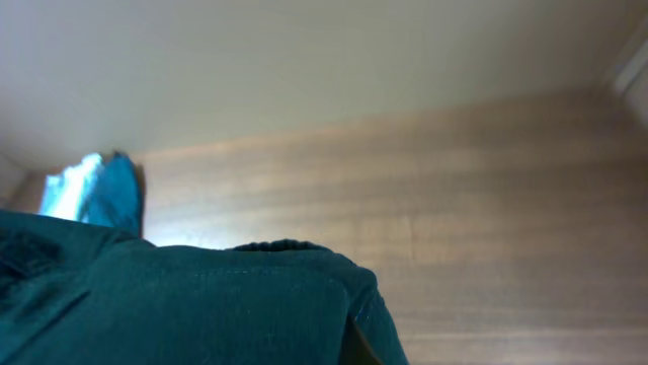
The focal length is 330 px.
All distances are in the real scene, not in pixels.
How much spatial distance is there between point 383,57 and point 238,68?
30.5 cm

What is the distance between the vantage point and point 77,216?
2.468 ft

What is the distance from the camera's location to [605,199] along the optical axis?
1.915ft

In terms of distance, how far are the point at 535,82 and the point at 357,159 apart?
1.431 feet

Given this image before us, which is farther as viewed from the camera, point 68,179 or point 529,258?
point 68,179

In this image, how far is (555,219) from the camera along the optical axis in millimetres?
582

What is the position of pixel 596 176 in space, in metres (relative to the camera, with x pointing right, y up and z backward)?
(0.519, 0.009, -0.611)

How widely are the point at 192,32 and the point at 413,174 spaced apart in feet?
1.718

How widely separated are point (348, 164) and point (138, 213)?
517mm

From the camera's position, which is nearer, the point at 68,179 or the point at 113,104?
the point at 113,104

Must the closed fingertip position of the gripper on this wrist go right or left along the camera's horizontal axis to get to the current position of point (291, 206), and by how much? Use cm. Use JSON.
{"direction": "left", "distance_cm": 6.4}

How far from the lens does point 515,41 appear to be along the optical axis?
647 millimetres

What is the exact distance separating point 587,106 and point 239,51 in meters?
0.755

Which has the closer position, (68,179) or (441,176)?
(441,176)

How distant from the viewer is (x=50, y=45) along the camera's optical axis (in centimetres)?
64.2

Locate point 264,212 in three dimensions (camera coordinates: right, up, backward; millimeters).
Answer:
(-123, -68, -723)

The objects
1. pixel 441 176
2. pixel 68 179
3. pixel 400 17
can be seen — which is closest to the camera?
pixel 400 17

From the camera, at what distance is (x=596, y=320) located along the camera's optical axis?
48.2 centimetres

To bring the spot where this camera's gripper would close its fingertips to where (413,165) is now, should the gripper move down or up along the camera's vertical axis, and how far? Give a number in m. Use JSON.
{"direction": "up", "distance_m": 0.069}

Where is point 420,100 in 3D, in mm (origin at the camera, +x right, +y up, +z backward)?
(238, 192, -780)

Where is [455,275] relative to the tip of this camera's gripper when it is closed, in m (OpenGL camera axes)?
(0.231, -0.126, -0.467)

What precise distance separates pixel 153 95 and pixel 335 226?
1.692 feet

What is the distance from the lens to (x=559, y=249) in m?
0.550

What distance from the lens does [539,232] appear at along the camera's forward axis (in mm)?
574

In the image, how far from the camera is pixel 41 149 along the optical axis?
0.916 m

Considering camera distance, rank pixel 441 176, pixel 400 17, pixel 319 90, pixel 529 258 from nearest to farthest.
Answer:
1. pixel 529 258
2. pixel 400 17
3. pixel 441 176
4. pixel 319 90

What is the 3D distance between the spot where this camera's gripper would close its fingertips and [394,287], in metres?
0.515
